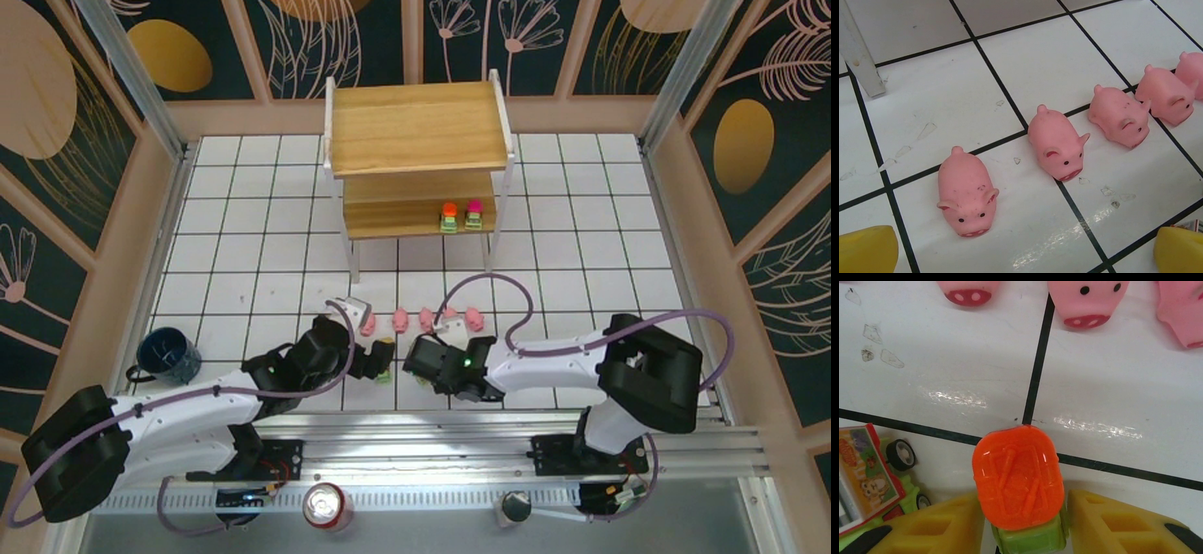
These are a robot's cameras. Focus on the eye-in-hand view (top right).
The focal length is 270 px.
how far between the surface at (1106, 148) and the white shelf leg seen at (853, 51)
Approximately 17.7 centimeters.
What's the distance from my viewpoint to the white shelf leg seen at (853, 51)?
Roughly 15.9 centimeters.
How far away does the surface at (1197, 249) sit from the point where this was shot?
7.3 centimeters or so.
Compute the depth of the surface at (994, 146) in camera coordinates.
18.9 centimeters or so.
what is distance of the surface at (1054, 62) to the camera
Maybe 23.2 centimeters.
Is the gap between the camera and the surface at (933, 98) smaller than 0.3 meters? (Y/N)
Y
